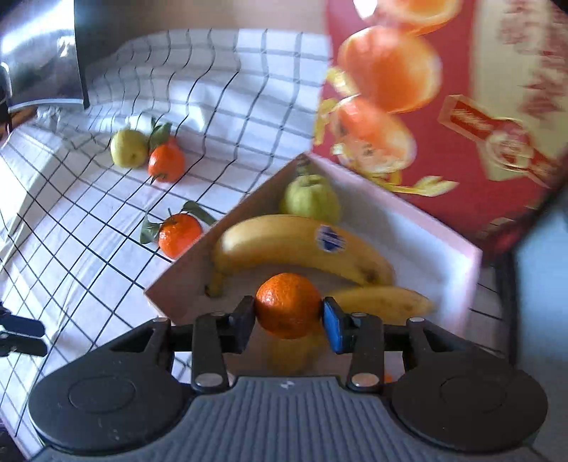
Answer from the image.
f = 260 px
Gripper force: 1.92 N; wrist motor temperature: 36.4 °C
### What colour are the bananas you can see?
Yellow

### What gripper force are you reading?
1.92 N

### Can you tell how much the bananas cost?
No, I can't tell their price

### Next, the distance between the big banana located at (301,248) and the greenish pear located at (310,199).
approx. 4.7 cm

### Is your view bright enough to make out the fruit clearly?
Yes, it's bright enough

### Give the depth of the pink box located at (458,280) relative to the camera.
approx. 20.4 cm

